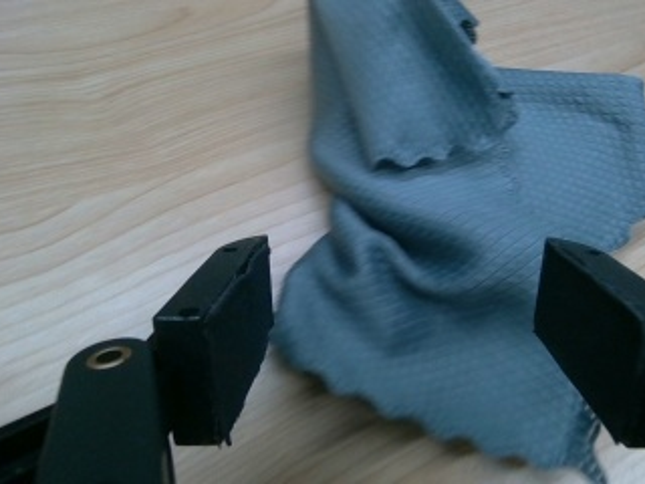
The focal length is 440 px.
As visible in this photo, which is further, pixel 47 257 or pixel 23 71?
pixel 23 71

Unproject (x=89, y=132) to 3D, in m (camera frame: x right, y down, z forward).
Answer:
(-0.086, -0.041, 0.169)

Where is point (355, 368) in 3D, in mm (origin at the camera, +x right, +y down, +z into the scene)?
(9, 34, 119)

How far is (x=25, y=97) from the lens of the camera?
0.177 metres

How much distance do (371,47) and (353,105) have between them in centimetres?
1.7

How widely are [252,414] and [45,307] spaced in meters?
0.069

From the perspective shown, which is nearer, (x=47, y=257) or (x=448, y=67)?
(x=448, y=67)

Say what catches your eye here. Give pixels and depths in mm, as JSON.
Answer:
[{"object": "cloth", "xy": [440, 273], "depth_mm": 116}]

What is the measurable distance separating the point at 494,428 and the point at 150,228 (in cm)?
12.1

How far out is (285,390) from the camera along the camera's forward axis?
0.122 metres

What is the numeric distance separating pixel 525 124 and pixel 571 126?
0.018 m

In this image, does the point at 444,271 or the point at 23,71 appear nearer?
the point at 444,271

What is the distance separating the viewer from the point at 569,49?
0.678ft

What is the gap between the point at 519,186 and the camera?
0.139m

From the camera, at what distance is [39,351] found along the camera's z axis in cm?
12.7

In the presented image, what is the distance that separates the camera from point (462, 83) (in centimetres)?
12.0

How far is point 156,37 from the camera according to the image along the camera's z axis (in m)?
0.199

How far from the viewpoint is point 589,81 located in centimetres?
15.4
